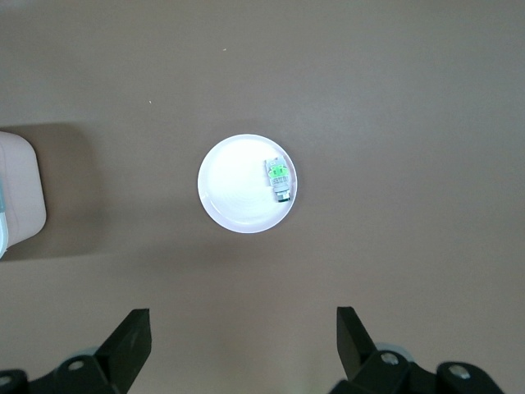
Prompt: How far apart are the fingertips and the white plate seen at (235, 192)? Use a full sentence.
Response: The distance from the fingertips to the white plate seen at (235, 192) is 18 inches.

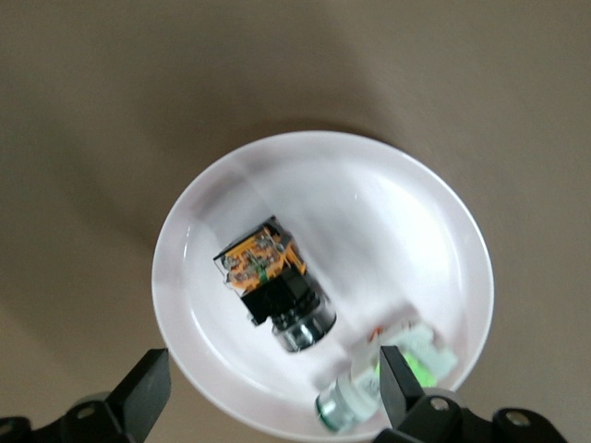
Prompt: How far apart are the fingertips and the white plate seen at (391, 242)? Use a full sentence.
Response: The distance from the fingertips to the white plate is 3 inches.

